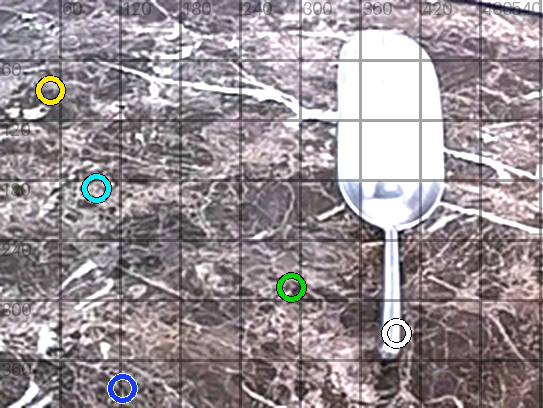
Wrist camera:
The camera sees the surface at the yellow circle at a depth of 43 centimetres.
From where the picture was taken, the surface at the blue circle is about 31 centimetres away.
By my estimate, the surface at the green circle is 35 centimetres from the camera.
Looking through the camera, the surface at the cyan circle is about 38 centimetres away.
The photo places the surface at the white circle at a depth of 32 centimetres.
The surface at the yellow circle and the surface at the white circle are 27 centimetres apart.
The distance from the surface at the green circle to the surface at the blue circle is 10 centimetres.
